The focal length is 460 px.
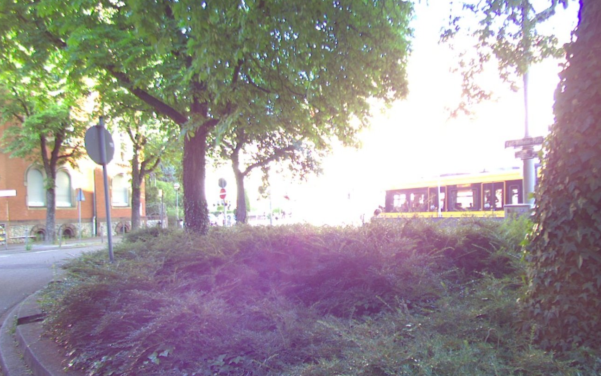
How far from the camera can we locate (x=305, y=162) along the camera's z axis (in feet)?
74.6

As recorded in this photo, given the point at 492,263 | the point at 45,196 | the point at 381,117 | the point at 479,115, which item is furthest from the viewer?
the point at 45,196

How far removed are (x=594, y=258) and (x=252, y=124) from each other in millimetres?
10284

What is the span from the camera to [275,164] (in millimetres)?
24245

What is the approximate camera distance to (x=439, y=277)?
5.02 meters

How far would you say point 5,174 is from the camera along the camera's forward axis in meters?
27.2

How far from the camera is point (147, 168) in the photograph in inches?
1361

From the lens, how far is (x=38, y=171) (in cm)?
2948

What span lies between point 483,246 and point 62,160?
26482 millimetres

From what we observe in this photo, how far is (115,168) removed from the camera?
34571mm

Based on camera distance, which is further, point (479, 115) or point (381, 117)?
point (381, 117)

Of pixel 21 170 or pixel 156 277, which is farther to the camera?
pixel 21 170

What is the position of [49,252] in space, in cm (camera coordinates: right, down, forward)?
(-1171, 298, 2187)

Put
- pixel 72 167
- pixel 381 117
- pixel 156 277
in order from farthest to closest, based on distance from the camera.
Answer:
pixel 72 167 → pixel 381 117 → pixel 156 277

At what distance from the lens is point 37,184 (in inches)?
1157

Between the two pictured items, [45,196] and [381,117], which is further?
[45,196]

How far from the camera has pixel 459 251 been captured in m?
6.17

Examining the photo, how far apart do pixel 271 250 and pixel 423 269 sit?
6.03 feet

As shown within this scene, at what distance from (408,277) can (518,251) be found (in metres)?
1.66

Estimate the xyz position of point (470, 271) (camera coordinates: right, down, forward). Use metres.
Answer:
(2.14, 1.02, 5.70)

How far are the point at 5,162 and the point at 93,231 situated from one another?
7419 mm

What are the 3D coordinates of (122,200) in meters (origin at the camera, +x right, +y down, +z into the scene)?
(-13.36, 0.95, 35.23)

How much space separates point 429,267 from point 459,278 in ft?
2.98
